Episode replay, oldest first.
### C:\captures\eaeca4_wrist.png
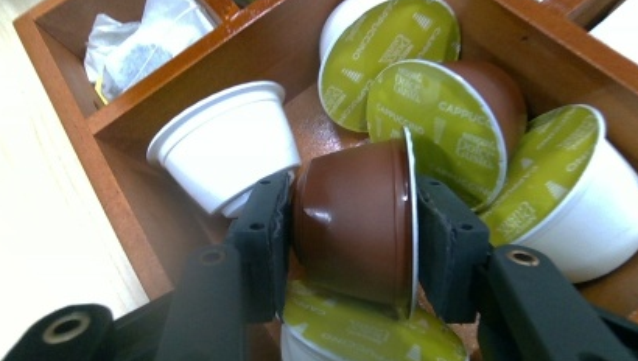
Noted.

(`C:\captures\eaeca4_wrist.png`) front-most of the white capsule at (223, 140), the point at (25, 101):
the white capsule at (223, 140)
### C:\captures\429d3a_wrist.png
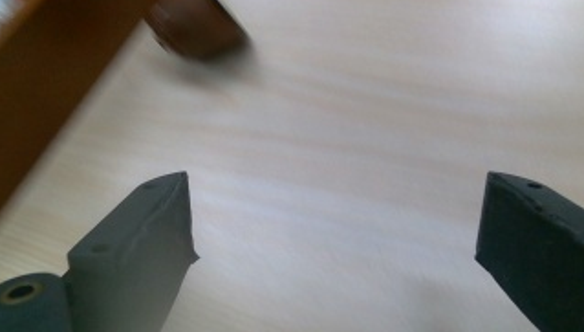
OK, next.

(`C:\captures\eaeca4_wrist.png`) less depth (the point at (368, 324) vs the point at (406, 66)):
the point at (368, 324)
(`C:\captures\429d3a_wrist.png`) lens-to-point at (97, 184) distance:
17.9cm
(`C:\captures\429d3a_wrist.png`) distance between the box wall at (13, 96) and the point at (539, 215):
18.8cm
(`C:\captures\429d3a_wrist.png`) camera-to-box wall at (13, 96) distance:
16.4cm
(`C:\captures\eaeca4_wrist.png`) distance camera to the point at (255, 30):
11.3cm
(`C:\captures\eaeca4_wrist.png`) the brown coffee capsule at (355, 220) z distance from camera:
7.4cm
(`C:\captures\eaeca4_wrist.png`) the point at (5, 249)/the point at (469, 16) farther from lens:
the point at (5, 249)
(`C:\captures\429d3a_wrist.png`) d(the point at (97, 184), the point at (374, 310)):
12.9cm
